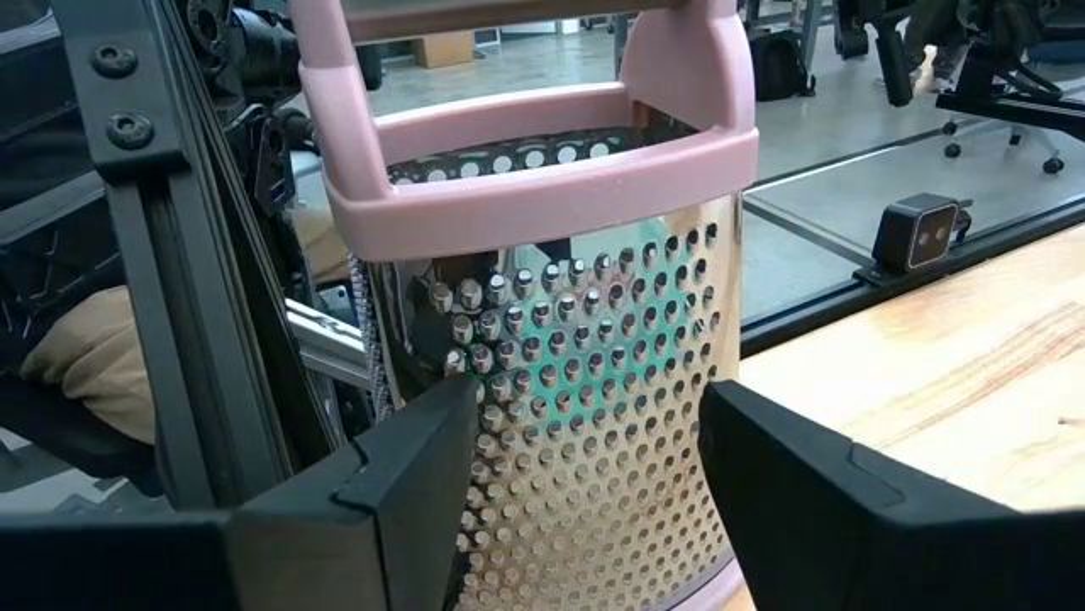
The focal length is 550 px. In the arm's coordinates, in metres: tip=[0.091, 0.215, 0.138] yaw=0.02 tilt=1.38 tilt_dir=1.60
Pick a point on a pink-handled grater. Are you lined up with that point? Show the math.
Pink-handled grater: pixel (536, 206)
Where the gripper would land if lowered straight down: below the picture
Error right in the picture ~ -0.009 m
Error up in the picture ~ 0.032 m
Picture right, in the arm's axes = (cos(yaw), sin(yaw)) = (cos(0.02), sin(0.02)) = (1.000, 0.020)
Picture up, in the arm's axes = (-sin(yaw), cos(yaw)) = (-0.020, 1.000)
Move = error right * picture right + error up * picture up = -0.009 * (1.000, 0.020) + 0.032 * (-0.020, 1.000) = (-0.010, 0.032) m
Target = tip + move = (0.091, 0.215) + (-0.010, 0.032) = (0.081, 0.247) m
Length of the move = sqrt((-0.010)**2 + 0.032**2) = 0.034 m
Lined up (within 0.02 m)? 0.034 >= 0.02, so no
